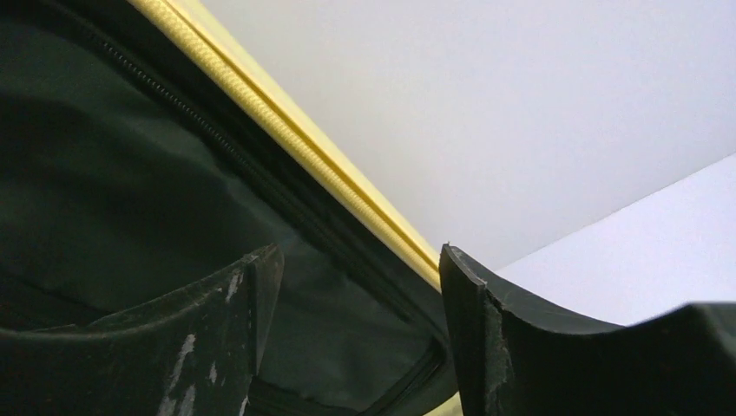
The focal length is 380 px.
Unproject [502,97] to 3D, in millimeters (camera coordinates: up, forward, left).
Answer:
(89, 305, -104)

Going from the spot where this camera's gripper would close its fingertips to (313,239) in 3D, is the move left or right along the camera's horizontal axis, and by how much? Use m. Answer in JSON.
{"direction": "left", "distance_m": 0.025}

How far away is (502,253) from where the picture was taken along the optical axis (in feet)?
1.350

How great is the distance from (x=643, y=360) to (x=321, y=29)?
262 mm

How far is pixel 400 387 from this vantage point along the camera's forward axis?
0.285 metres

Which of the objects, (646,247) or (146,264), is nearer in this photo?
(146,264)

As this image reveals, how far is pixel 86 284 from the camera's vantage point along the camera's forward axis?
172mm

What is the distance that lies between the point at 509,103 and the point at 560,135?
0.063m

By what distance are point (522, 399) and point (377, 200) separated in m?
0.111

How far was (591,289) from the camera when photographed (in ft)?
1.265

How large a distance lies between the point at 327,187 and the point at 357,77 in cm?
15.4

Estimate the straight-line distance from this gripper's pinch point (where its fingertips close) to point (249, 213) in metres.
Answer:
0.060

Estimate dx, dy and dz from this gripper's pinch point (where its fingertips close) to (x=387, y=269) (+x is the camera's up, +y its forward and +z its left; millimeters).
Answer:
(-16, 56, -13)

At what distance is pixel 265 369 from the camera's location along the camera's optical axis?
9.19 inches

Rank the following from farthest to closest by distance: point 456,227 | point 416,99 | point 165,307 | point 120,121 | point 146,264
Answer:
point 456,227, point 416,99, point 146,264, point 120,121, point 165,307

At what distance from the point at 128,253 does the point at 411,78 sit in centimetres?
21.6

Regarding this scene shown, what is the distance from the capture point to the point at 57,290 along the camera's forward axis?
17.0 centimetres

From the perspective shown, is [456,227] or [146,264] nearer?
[146,264]

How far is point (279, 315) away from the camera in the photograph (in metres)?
0.213

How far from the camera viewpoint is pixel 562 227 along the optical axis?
0.402 metres

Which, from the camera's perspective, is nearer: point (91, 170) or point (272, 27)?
point (91, 170)

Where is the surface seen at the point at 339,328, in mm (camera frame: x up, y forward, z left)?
(-76, 234, 22)

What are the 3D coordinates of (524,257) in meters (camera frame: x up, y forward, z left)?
(-0.058, 0.421, -0.168)

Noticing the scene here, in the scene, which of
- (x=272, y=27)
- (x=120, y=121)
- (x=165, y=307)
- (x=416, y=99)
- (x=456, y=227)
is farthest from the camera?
(x=456, y=227)

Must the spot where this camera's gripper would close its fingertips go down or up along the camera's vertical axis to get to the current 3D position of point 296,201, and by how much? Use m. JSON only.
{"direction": "up", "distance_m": 0.021}

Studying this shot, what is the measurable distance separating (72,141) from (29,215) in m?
0.040

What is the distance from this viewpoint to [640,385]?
4.2 centimetres
